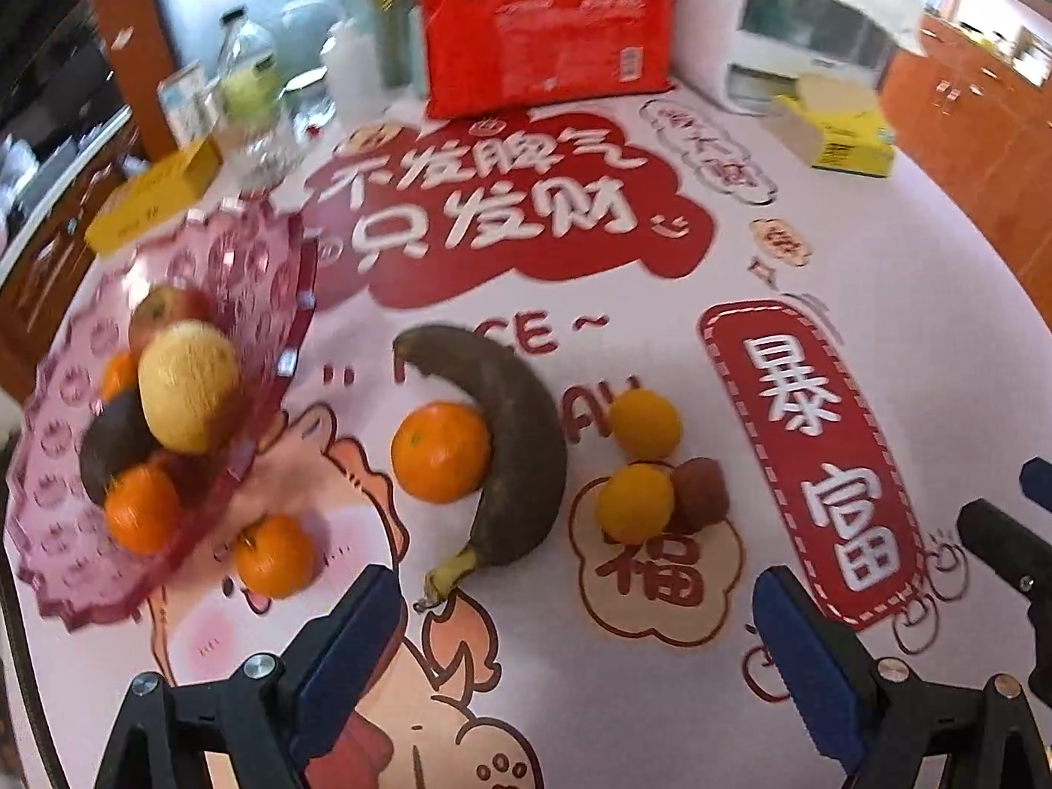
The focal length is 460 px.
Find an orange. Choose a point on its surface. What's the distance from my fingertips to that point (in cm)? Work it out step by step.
Where the fingertips would meet: at (570, 565), depth ≈ 13.1 cm
Orange: at (442, 441), depth ≈ 18.6 cm
Forward = object depth - fingertip depth = 18.6 - 13.1 = 5.5 cm
Right of the fingertips ≈ -5.3 cm
Down from the fingertips ≈ -3.6 cm
Total distance = sqrt(forward^2 + right^2 + down^2) = sqrt(5.5^2 + (-5.3)^2 + (-3.6)^2) = 8.4 cm
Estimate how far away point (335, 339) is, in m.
0.251
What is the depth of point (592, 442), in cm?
22.9
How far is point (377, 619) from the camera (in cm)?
9.7
